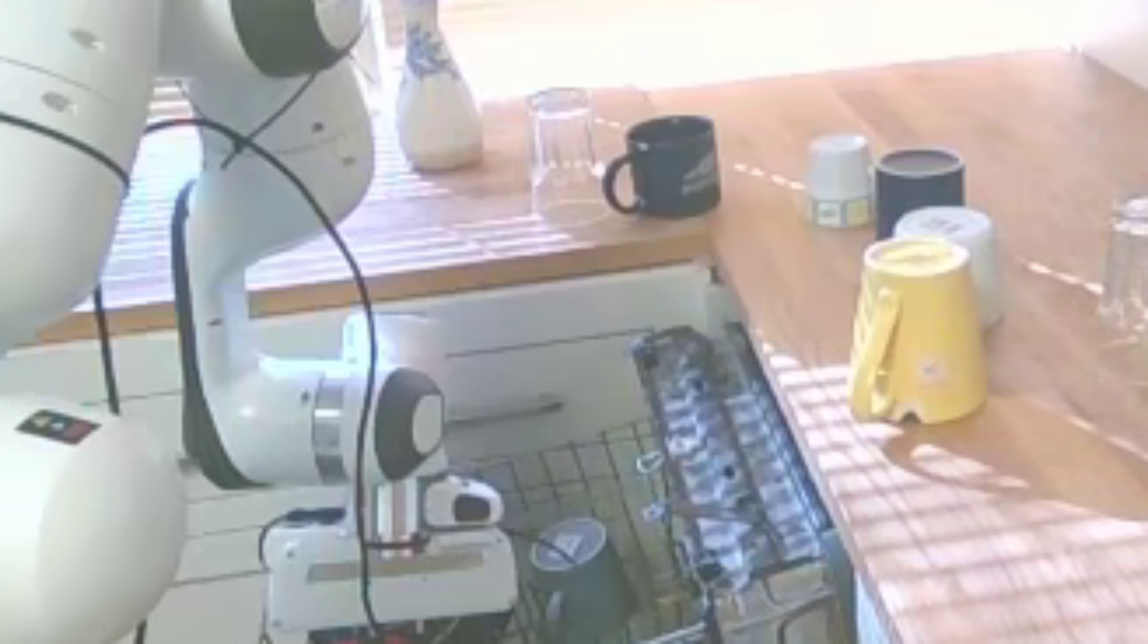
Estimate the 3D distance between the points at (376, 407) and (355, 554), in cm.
18.0
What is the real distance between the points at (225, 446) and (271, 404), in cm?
4.5
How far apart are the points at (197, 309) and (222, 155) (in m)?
0.138
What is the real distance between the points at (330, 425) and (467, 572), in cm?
21.2
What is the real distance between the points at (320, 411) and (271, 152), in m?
0.224
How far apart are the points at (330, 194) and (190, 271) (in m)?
0.129
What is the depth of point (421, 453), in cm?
104.0
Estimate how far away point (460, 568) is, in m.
1.145
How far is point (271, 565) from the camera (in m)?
1.094
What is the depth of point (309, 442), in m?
1.002
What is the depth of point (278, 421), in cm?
100.1
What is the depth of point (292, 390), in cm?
100.9
